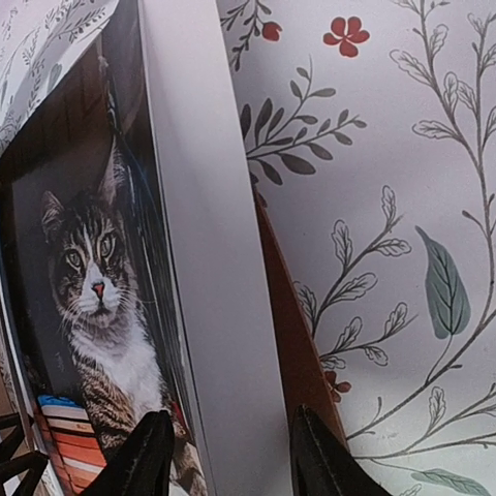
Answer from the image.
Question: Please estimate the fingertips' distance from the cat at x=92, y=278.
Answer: 12.2cm

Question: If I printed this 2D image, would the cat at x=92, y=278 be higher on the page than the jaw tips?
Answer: yes

